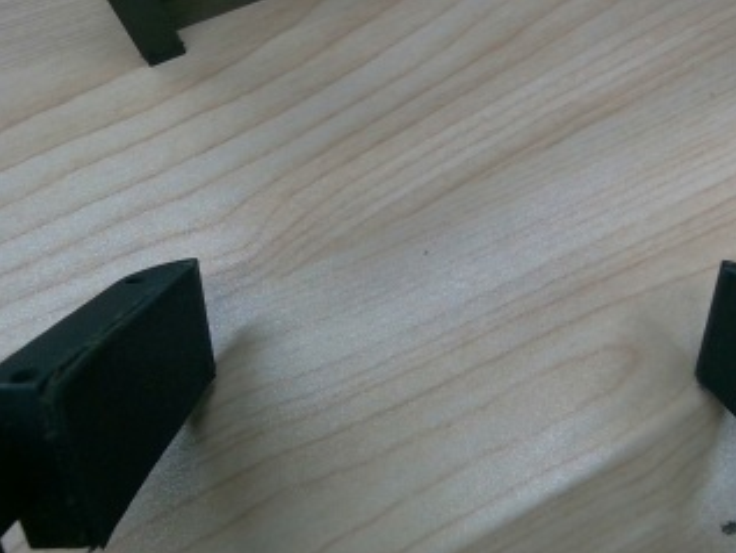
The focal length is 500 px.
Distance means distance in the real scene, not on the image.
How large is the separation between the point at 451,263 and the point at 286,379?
0.131 feet

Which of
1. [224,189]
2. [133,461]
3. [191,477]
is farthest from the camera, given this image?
[224,189]

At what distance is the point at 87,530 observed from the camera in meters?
0.057

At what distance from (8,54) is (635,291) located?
16.3 centimetres

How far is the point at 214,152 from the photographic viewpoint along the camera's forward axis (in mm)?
119

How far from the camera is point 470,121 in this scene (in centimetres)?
11.8

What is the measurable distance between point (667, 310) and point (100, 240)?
118mm

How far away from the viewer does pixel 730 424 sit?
8.6 centimetres

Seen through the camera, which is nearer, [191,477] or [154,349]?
[154,349]

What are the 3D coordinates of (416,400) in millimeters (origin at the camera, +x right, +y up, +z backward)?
(9, -23, -93)

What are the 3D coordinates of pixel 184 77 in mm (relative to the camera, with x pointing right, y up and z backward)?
(-46, 50, -129)

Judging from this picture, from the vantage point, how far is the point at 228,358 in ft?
0.324

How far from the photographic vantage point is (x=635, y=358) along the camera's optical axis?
0.302 ft

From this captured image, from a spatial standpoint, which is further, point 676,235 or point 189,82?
point 189,82

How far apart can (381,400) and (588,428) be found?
38 millimetres

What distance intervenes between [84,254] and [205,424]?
4.7cm

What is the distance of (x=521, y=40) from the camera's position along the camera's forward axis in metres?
0.127

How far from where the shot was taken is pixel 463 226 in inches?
4.20

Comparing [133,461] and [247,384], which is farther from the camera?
[247,384]

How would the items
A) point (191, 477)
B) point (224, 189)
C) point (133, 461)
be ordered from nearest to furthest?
1. point (133, 461)
2. point (191, 477)
3. point (224, 189)

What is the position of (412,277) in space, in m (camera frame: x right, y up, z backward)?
(0.009, 0.000, -0.103)

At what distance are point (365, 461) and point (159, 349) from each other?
40mm

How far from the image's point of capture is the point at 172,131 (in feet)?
0.402
